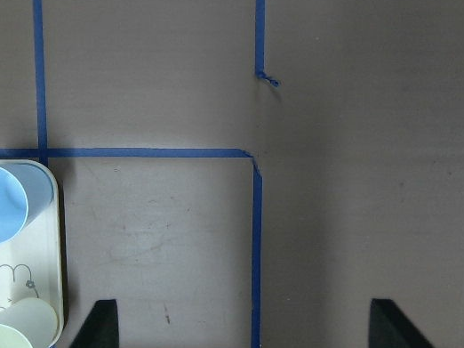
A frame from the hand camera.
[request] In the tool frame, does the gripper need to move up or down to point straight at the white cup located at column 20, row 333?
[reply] down
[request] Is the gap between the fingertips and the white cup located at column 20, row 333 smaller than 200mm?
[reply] no
